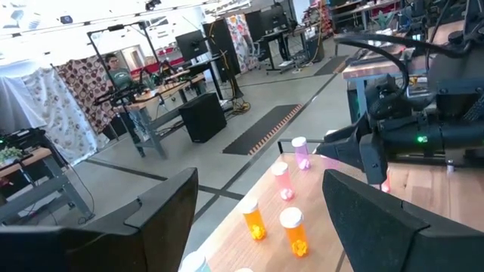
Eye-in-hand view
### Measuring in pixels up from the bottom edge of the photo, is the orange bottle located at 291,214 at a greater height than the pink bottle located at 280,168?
no

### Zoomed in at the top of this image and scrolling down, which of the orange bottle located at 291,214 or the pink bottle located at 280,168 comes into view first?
the pink bottle

